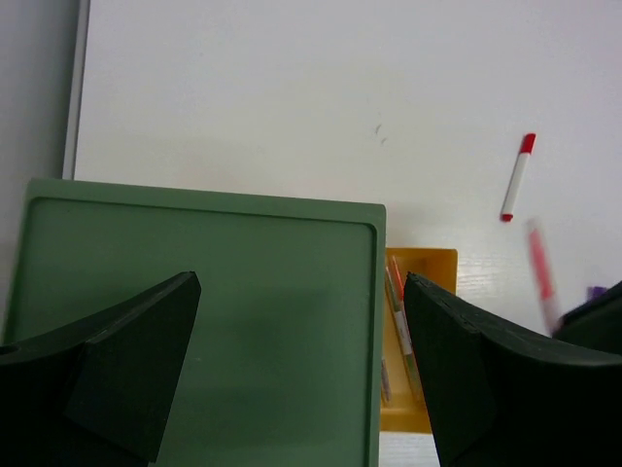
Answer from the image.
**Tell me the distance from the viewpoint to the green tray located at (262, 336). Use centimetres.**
21.0 centimetres

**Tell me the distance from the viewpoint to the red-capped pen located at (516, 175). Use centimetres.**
48.3 centimetres

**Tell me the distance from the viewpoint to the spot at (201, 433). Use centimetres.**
19.9 centimetres

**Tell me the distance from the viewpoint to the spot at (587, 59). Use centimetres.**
51.9 centimetres

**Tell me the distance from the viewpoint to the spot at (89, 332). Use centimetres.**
8.7 centimetres

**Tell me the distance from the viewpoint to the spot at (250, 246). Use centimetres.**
21.5 centimetres

